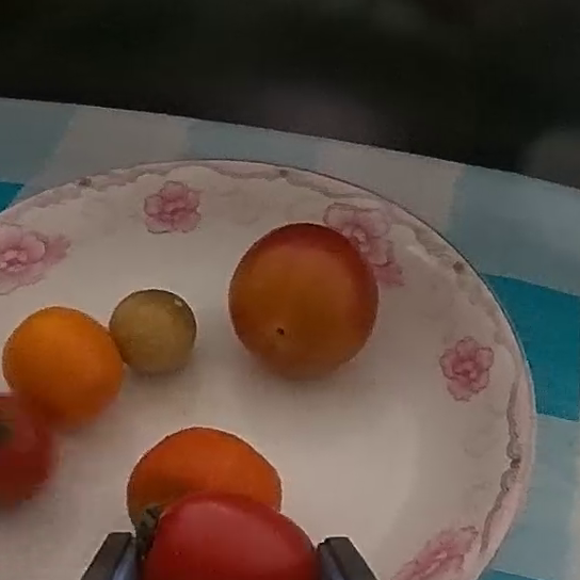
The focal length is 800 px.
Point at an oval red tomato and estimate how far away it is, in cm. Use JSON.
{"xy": [228, 565], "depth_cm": 13.3}
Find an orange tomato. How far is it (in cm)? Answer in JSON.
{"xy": [62, 364], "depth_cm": 21.2}
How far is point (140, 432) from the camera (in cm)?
22.6
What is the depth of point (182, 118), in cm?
32.7
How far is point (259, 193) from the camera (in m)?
0.261
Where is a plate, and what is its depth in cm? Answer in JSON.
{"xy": [406, 450], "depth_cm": 21.4}
